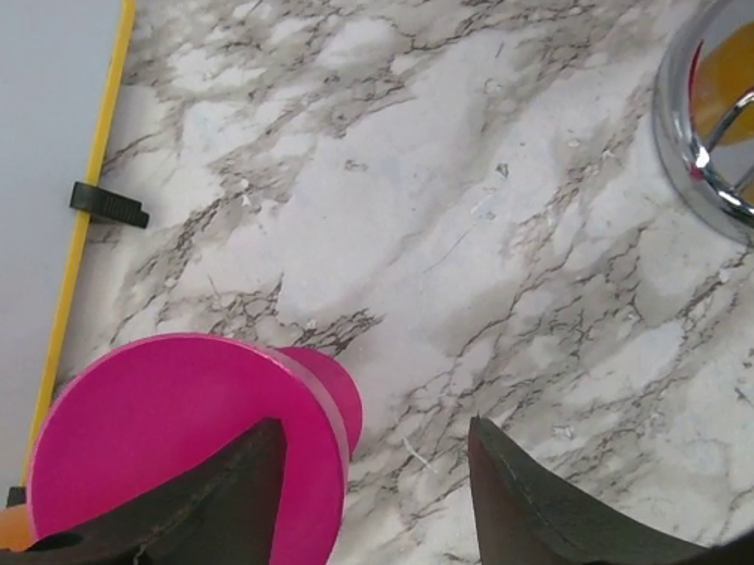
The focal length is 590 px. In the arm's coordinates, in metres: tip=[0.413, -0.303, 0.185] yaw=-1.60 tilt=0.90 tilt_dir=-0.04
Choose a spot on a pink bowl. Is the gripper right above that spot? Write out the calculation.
Pink bowl: at (153, 408)
Going straight down, the gripper lands at: (386, 400)
Offset right in the image ≈ -0.061 m
Offset up in the image ≈ 0.004 m
Image right, in the arm's axes = (cos(yaw), sin(yaw)) = (cos(-1.60), sin(-1.60)) = (-0.029, -1.000)
Image up, in the arm's axes = (-sin(yaw), cos(yaw)) = (1.000, -0.029)
Move = offset right × image right + offset up × image up = -0.061 × (-0.029, -1.000) + 0.004 × (1.000, -0.029) = (0.006, 0.061) m
New position = tip + move = (0.413, -0.303) + (0.006, 0.061) = (0.419, -0.242) m
Length of the move = √(0.006² + 0.061²) = 0.061 m
Lined up (within 0.02 m)? 0.061 ≥ 0.02, so no
